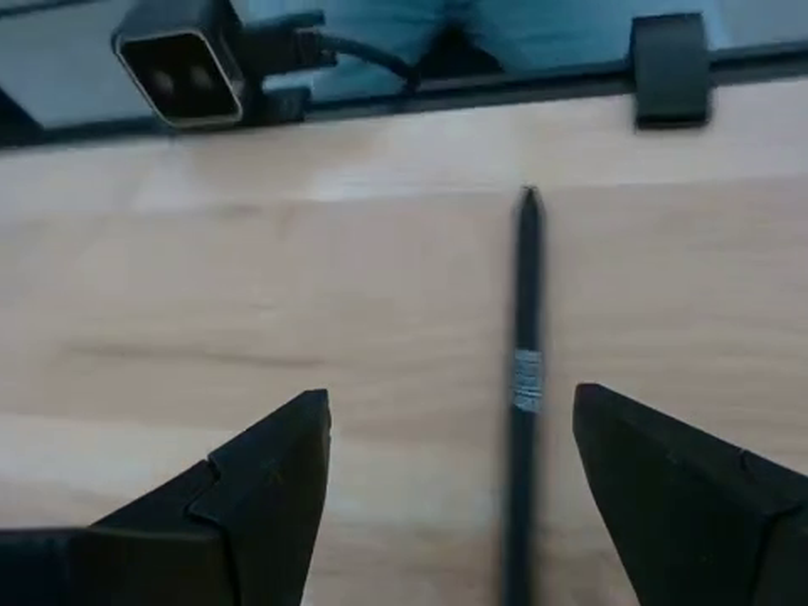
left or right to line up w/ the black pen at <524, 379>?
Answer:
Confirmed: right.
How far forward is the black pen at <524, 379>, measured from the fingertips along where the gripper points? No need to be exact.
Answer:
Close to 0.05 m.
